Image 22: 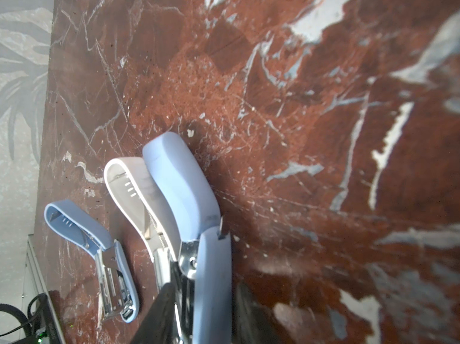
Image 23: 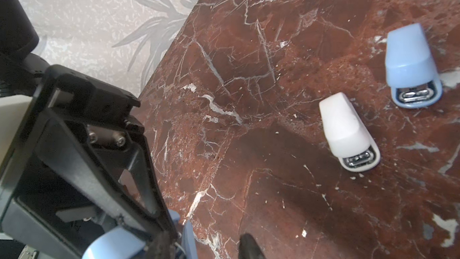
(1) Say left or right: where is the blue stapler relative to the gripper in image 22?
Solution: left
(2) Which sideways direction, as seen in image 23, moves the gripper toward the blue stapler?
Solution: right
